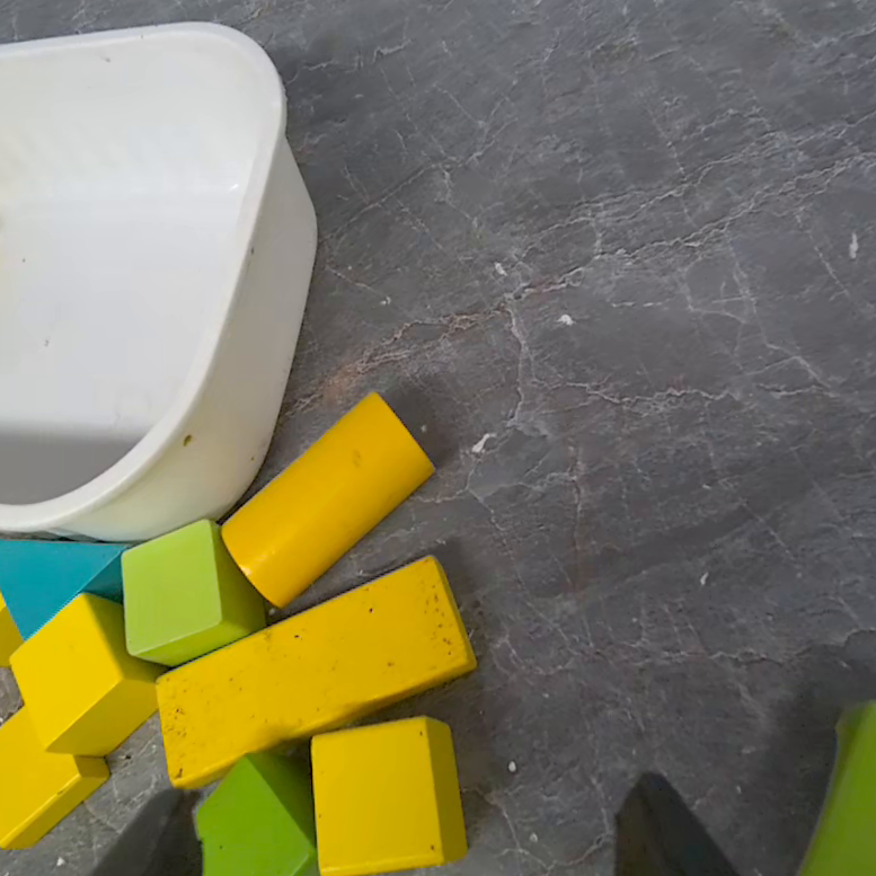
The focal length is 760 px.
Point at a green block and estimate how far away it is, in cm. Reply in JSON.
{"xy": [194, 603], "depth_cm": 21.5}
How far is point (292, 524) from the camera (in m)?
0.22
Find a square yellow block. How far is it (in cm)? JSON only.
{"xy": [382, 768], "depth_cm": 18.2}
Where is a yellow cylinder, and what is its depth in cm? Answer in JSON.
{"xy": [299, 524], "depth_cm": 21.9}
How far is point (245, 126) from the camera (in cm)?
27.4
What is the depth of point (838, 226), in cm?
23.2
